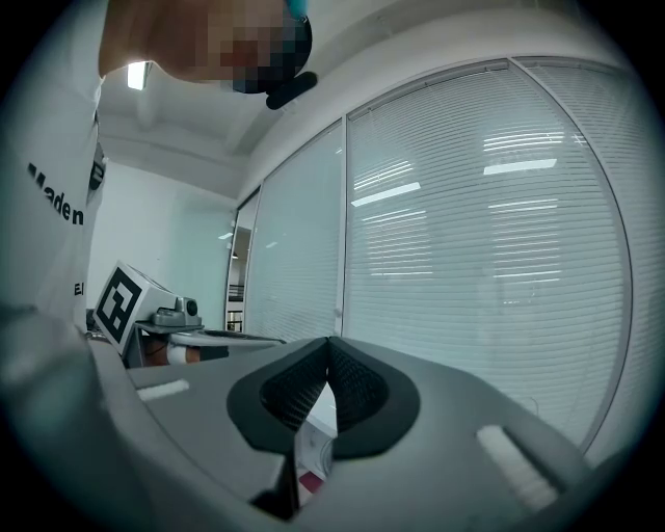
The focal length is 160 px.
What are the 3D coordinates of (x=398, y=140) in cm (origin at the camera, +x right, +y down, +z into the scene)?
(32.0, -58.5, 61.4)

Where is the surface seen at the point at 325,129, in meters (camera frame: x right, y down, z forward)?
(-0.051, -1.031, 1.007)

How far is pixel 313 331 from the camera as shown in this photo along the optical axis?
770mm

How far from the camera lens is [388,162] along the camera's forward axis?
63.9 cm

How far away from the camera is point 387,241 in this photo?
59.4cm

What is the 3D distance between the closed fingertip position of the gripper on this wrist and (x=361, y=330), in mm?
554

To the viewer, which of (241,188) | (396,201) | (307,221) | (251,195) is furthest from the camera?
(241,188)

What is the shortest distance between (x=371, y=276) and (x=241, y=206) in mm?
2436

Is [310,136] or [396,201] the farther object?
[310,136]

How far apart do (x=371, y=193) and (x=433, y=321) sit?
22.75 inches

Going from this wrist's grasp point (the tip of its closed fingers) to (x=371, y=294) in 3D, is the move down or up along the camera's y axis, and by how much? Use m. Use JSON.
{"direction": "down", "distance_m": 0.077}

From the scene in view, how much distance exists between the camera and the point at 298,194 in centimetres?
106.6

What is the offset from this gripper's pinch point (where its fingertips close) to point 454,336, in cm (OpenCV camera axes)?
(38.6, 17.8, 27.9)

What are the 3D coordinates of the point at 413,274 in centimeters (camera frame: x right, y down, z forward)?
(28.2, 4.6, 51.2)

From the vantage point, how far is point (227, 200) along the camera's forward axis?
2166mm

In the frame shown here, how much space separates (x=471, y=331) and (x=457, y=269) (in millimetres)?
198

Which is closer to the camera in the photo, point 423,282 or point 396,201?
point 423,282

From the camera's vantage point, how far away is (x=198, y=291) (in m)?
1.827

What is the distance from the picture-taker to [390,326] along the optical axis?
52.7 centimetres

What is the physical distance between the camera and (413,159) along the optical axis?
0.561 m

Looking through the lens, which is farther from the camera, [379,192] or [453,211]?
[379,192]

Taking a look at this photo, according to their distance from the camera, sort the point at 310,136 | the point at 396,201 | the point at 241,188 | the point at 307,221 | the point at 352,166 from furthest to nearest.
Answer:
the point at 241,188, the point at 310,136, the point at 307,221, the point at 352,166, the point at 396,201

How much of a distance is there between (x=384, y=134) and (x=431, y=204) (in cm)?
49.7

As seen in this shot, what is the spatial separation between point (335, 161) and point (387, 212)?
528mm

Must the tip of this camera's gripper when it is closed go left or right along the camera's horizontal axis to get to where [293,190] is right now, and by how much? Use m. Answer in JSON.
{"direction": "left", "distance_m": 0.291}

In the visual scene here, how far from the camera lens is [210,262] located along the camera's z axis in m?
1.974

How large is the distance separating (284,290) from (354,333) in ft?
1.874
